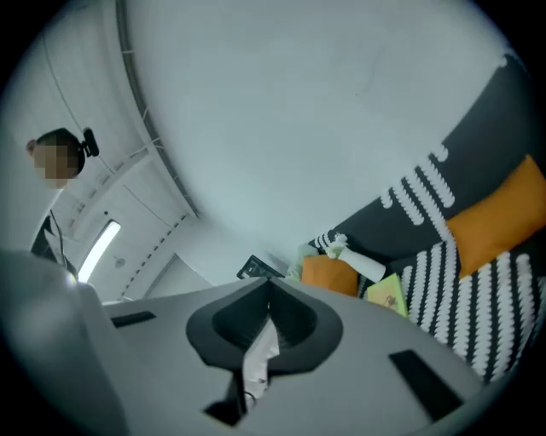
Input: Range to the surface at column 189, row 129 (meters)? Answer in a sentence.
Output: From the viewpoint of this photo, the surface at column 189, row 129 is 0.802 meters away.
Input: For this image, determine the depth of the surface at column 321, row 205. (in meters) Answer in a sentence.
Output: In camera coordinates, the surface at column 321, row 205 has a depth of 0.711 meters.
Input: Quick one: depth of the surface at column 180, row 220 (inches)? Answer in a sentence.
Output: Seen from the camera, the surface at column 180, row 220 lies at a depth of 105.6 inches.
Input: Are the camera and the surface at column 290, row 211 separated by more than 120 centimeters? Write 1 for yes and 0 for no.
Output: 0
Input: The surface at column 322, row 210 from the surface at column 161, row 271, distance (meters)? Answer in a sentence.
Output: distance from the surface at column 322, row 210 to the surface at column 161, row 271 is roughly 3.663 meters
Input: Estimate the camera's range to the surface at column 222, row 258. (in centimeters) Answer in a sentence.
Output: In camera coordinates, the surface at column 222, row 258 has a depth of 251.5 centimeters.
